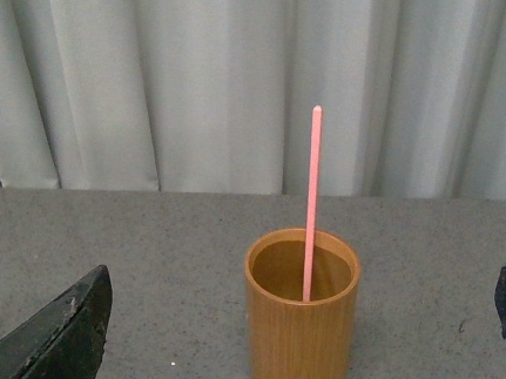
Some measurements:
Input: Left/right offset of the salmon-pink chopstick located at [317, 109] with respect to the end effector?
a: left 3.8 centimeters
b: right 3.8 centimeters
Output: b
Input: Forward distance along the gripper's pointing direction, fingertips to the salmon-pink chopstick located at [317, 109]?
a: 41.7 centimeters
b: 25.9 centimeters
Output: b
